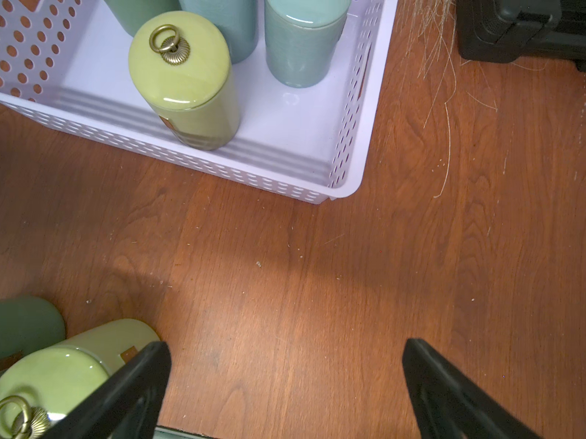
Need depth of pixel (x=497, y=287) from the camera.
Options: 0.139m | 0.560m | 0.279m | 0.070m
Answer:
0.279m
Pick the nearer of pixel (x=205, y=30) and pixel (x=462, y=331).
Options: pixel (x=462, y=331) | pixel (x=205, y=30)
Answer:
pixel (x=205, y=30)
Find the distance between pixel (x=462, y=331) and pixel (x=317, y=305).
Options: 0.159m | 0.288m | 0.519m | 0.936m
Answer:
0.159m
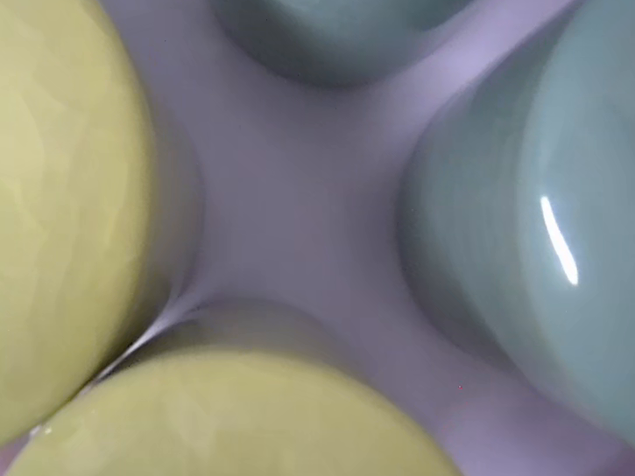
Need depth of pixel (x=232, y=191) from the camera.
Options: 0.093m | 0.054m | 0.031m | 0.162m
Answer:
0.162m
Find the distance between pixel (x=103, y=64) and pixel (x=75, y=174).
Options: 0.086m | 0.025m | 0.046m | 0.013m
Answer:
0.013m
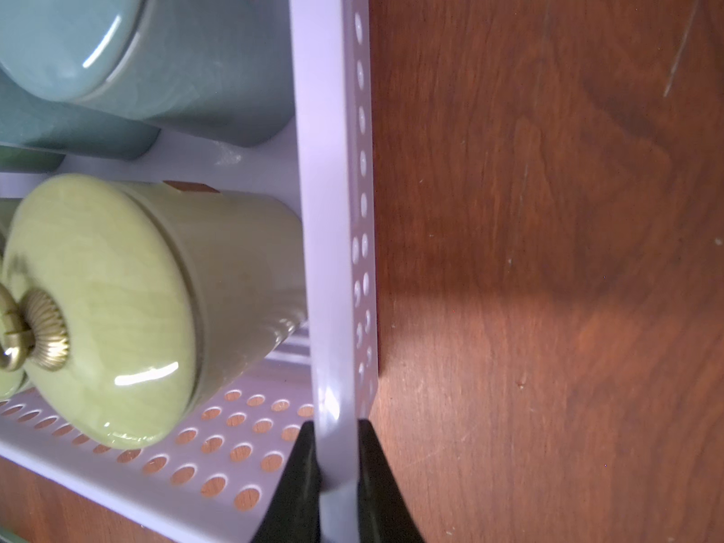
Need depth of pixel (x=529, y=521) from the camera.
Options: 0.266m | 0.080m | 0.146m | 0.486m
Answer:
0.146m
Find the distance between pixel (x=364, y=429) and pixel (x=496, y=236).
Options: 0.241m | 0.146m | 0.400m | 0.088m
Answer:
0.088m
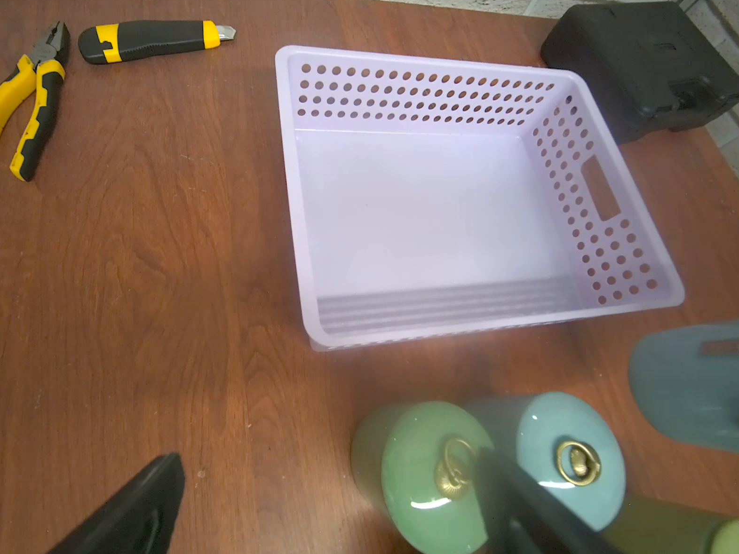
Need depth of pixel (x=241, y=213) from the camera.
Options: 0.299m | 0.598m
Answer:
0.299m
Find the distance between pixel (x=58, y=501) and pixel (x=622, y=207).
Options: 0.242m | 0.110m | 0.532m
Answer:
0.532m
